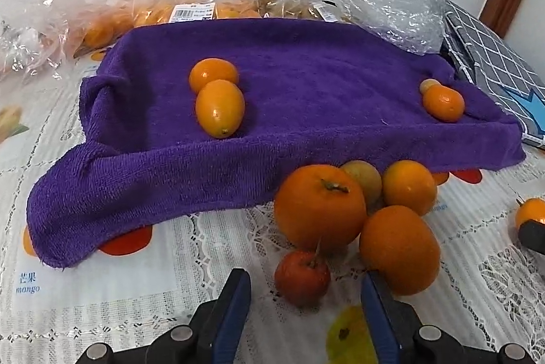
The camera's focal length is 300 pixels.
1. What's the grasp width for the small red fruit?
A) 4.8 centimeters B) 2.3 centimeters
B
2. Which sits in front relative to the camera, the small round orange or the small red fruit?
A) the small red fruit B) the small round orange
A
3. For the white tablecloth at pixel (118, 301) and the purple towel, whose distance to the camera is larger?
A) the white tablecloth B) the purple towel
B
